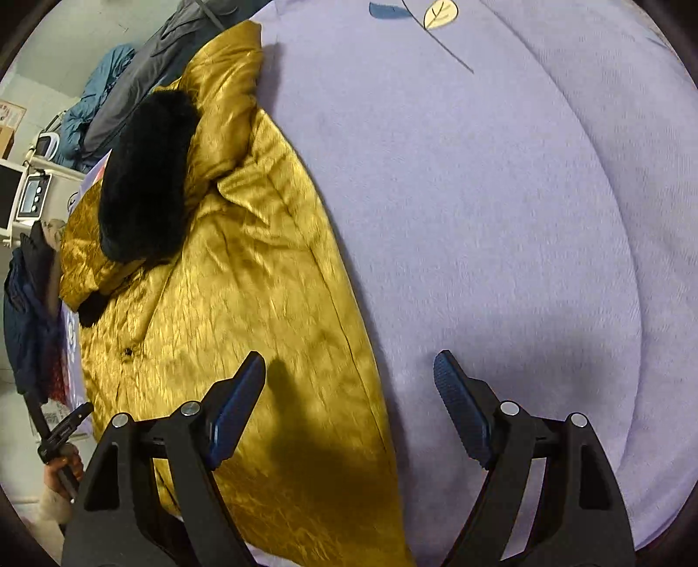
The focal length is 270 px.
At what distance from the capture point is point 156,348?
187 mm

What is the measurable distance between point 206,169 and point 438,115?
0.536 feet

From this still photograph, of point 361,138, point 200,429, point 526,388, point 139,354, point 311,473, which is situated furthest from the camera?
point 139,354

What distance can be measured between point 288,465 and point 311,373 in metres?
0.064

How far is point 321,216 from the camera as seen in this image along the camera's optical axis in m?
0.142

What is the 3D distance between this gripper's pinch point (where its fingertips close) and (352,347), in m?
0.005

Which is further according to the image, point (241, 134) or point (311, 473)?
point (241, 134)

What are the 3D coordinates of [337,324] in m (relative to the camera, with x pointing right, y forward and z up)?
(-0.006, 0.134, -0.021)

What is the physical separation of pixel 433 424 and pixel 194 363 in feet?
0.517

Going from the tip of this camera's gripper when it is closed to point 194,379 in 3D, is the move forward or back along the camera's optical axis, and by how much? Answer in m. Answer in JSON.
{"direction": "forward", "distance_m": 0.029}

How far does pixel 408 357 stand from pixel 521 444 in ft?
0.248

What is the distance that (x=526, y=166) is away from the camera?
0.105 m

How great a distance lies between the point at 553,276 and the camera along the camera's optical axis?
10.0cm

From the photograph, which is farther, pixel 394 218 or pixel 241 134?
pixel 241 134

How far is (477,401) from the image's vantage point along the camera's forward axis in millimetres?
74

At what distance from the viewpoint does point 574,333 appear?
0.307 ft

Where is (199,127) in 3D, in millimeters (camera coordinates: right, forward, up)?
(-120, 166, 126)

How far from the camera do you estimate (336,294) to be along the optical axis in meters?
0.134

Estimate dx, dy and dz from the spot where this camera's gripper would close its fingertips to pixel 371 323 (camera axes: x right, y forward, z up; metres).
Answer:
(0.010, 0.005, 0.016)

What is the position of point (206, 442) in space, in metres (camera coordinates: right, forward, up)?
(-0.042, 0.061, -0.048)

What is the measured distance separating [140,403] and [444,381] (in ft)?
0.943

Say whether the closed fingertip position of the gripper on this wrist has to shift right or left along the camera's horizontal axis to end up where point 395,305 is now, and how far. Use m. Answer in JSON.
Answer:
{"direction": "right", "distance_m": 0.022}

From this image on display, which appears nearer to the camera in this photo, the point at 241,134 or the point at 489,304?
the point at 489,304

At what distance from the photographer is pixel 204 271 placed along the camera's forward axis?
0.552 feet

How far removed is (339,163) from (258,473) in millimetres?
203

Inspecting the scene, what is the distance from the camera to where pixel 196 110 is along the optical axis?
0.172m

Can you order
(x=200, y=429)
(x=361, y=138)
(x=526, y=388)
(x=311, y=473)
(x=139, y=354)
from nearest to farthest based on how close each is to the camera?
1. (x=200, y=429)
2. (x=526, y=388)
3. (x=311, y=473)
4. (x=361, y=138)
5. (x=139, y=354)
